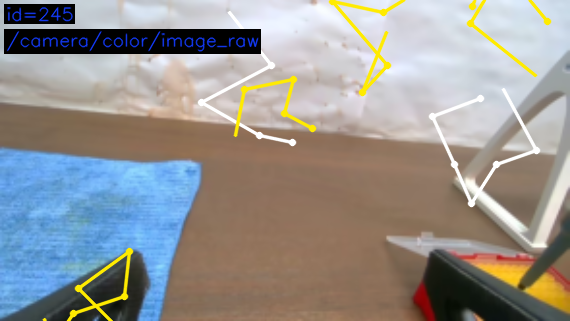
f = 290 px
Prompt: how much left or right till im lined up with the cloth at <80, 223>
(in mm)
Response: left: 229 mm

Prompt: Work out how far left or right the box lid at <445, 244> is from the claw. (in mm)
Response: right: 201 mm

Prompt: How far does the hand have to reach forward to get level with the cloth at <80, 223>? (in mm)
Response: 166 mm

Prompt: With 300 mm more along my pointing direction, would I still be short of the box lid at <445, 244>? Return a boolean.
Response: false

